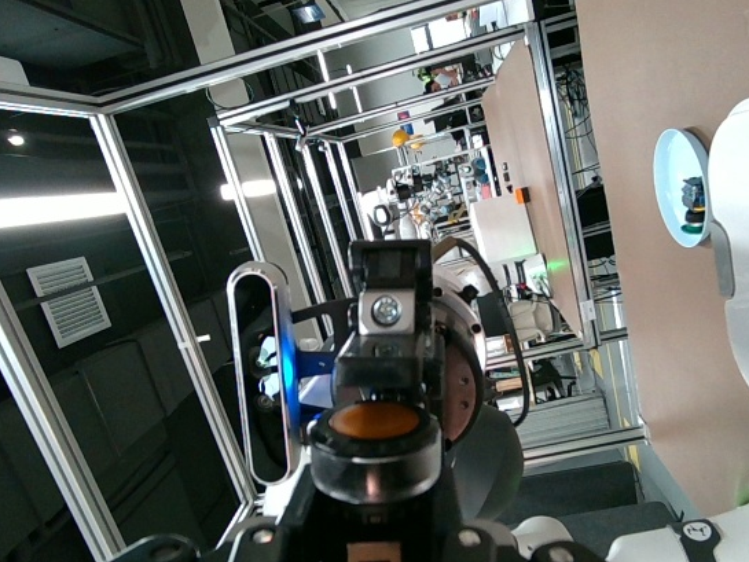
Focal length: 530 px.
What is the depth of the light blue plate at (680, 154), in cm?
83.2
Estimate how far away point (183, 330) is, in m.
1.46
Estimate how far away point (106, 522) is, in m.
1.02
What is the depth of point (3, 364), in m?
0.97
